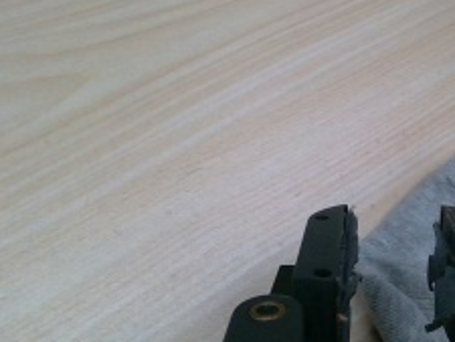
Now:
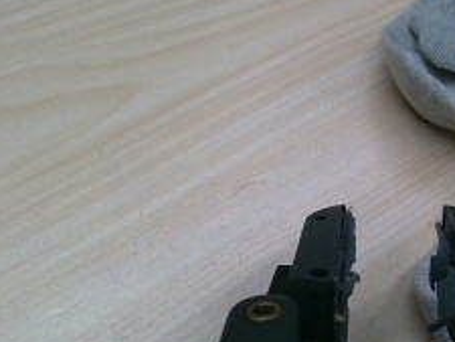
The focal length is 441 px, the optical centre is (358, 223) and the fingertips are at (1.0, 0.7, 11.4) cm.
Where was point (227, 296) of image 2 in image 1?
[170, 278]
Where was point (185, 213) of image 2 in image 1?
[131, 199]
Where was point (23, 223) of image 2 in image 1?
out of view
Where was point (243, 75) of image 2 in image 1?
[194, 64]
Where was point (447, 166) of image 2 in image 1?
[392, 151]
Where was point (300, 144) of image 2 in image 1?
[247, 131]
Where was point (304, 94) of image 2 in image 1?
[254, 81]
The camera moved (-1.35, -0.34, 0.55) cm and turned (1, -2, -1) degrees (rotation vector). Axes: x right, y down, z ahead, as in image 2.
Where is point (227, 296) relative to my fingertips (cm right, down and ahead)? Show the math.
Same point in image 1: (170, 278)
Lens distortion: small
With the camera's turn undone = (170, 278) rotated by (-1, 2, 1) degrees = (187, 282)
Disparity in x = 187 - 227 = -40 px
Pixels from centre = 187 - 358 = -171 px
Depth = (focal length × move right - pixels from centre × move ahead) / disparity = (441 × (-1.35) - (-171) × 0.55) / (-40) = (-595.35 - (-94.05)) / (-40) = -501.3 / (-40) = 12.5 cm
Right of the camera = (x - centre x) × depth / focal length = (227 - 358) × 12.5 / 441 = -3.7 cm
Down from the camera = (y - centre y) × depth / focal length = (296 - 223) × 12.5 / 441 = 2.1 cm
Offset = (right, down, depth) - fingertips = (-3.7, 2.1, 12.5) - (1.0, 0.7, 11.4) = (-4.7, 1.4, 1.1) cm
Between the fingers? maybe
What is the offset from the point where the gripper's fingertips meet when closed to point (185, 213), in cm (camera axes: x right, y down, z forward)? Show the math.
Same point in image 1: (131, 199)
Lens distortion: small
With the camera's turn undone = (131, 199) rotated by (-1, 2, 1) degrees = (151, 203)
Disparity in x = 151 - 185 = -34 px
Pixels from centre = 151 - 358 = -207 px
Depth = (focal length × move right - pixels from centre × move ahead) / disparity = (441 × (-1.35) - (-207) × 0.55) / (-34) = (-595.35 - (-113.85)) / (-34) = -481.5 / (-34) = 14.2 cm
Right of the camera = (x - centre x) × depth / focal length = (185 - 358) × 14.2 / 441 = -5.6 cm
Down from the camera = (y - centre y) × depth / focal length = (213 - 223) × 14.2 / 441 = -0.3 cm
Offset = (right, down, depth) - fingertips = (-5.6, -0.3, 14.2) - (1.0, 0.7, 11.4) = (-6.6, -1.0, 2.8) cm
Between the fingers? no
